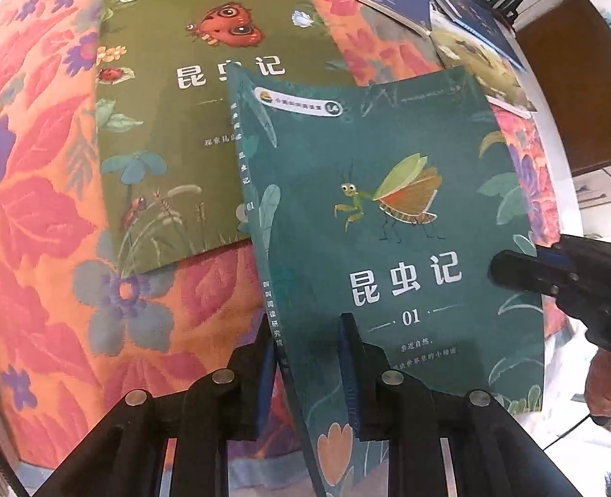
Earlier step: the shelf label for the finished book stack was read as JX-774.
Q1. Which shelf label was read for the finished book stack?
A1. The shelf label was JX-774.

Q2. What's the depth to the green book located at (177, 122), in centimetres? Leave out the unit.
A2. 13.3

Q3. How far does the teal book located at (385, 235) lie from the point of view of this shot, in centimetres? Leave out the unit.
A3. 14.7

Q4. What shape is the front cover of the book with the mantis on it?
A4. The cover is rectangular.

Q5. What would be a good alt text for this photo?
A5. A black gripper reaches around a dark green book with a mantis on its cover, with another illustrated book lying on a colorful floral cloth.

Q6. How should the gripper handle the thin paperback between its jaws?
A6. It should hold the book gently but firmly so the cover and pages don't bend or crease.

